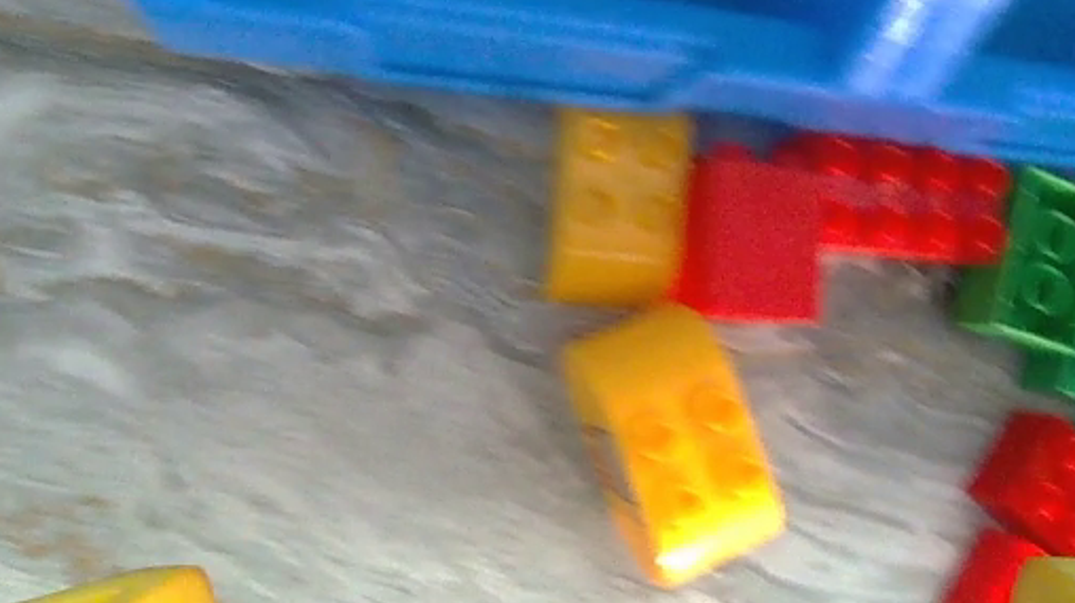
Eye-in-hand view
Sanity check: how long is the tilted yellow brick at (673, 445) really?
I'd put the tilted yellow brick at (673, 445) at 6.2 centimetres.

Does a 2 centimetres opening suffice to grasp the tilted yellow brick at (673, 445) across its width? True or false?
False

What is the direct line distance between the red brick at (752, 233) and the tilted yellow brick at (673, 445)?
That's roughly 5.6 centimetres.

